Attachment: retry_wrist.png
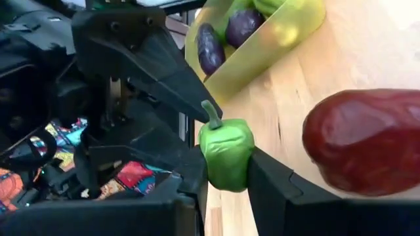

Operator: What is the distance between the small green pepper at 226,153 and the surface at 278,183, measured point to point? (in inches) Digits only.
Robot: 1.0
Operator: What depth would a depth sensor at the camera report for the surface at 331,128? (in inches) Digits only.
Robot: 5.6
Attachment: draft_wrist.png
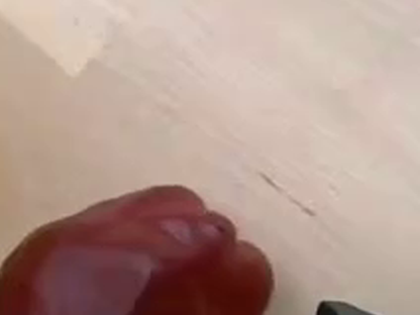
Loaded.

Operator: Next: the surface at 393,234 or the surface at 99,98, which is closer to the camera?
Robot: surface at 393,234
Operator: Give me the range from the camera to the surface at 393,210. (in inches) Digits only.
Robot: 8.5
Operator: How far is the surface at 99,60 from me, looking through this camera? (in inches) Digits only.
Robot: 10.1
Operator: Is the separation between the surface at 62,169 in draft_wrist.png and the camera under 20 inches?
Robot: Yes.
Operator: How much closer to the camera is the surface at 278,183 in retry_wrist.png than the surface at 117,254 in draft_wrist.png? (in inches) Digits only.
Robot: 4.1
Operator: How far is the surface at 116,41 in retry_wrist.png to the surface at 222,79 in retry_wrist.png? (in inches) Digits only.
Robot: 9.1
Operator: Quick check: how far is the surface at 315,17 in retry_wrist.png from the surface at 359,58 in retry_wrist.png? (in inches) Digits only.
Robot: 2.9
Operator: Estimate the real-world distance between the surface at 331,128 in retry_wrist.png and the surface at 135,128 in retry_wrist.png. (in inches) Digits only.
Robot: 5.5
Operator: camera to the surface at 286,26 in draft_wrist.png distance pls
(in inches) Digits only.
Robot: 9.4
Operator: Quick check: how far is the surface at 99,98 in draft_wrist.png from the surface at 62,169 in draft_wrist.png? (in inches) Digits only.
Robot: 1.2
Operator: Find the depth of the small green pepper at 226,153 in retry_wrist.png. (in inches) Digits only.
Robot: 3.4
